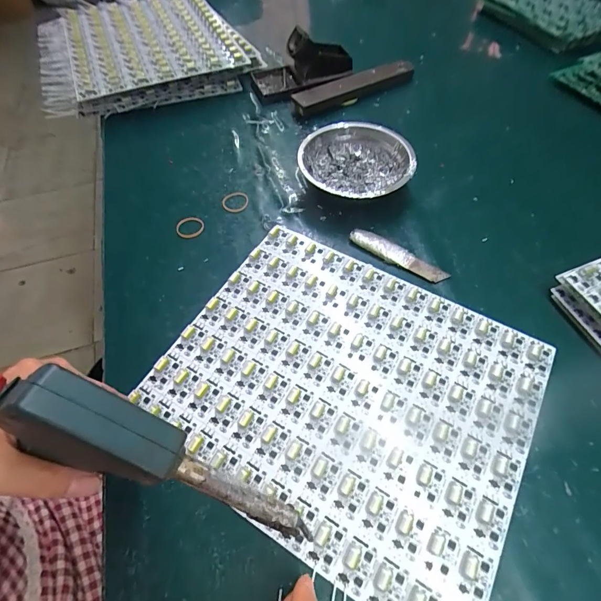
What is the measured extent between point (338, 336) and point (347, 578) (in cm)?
17.3

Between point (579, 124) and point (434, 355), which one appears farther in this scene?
point (579, 124)

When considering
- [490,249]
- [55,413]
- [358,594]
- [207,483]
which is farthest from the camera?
[490,249]

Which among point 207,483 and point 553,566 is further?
point 553,566

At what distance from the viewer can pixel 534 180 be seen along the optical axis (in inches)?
16.77

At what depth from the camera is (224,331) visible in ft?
1.076

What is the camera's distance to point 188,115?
0.521 m

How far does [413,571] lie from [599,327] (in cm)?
25.1

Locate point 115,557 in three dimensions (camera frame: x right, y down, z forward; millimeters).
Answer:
(-125, 174, 241)

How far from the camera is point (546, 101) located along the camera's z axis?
0.505 metres

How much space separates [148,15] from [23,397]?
824 millimetres

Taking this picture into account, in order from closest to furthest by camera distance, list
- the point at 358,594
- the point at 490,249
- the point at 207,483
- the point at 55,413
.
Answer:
the point at 55,413
the point at 207,483
the point at 358,594
the point at 490,249

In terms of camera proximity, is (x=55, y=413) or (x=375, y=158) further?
(x=375, y=158)

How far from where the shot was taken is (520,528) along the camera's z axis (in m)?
0.247

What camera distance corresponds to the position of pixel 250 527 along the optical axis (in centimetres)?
24.7

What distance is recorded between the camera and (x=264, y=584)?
232 millimetres

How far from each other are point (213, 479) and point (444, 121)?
1.696 feet

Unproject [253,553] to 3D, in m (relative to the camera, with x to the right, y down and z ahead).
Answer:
(-0.032, 0.170, 0.240)

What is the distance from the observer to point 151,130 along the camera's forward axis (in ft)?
1.749

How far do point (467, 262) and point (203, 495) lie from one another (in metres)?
0.316

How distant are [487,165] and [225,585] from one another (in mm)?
495

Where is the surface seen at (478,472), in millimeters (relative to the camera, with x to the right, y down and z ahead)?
(131, 127, 264)

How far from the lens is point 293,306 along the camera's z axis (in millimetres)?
337
